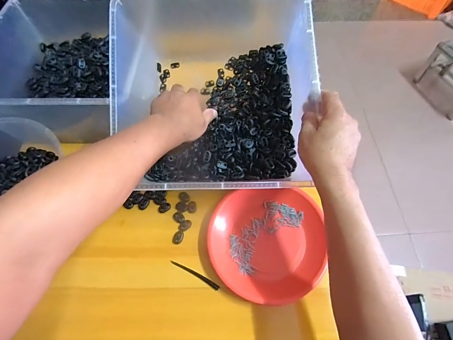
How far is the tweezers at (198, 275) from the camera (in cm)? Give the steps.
Edge pixels: (170, 260), (219, 289)
True size across the line of sight ≈ 8.9 cm
Size in pixels = √((219 - 170)² + (289 - 260)²) = 57 px
Focal length ≈ 260 px
Distance from the camera = focal length × true size / size in pixels = 260 × 8.9 / 57 = 40.6 cm
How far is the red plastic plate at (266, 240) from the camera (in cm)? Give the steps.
Edge pixels: (207, 246), (326, 246)
True size across the line of sight ≈ 19.7 cm
Size in pixels = 326 - 207 = 119 px
Distance from the camera = focal length × true size / size in pixels = 260 × 19.7 / 119 = 43.0 cm
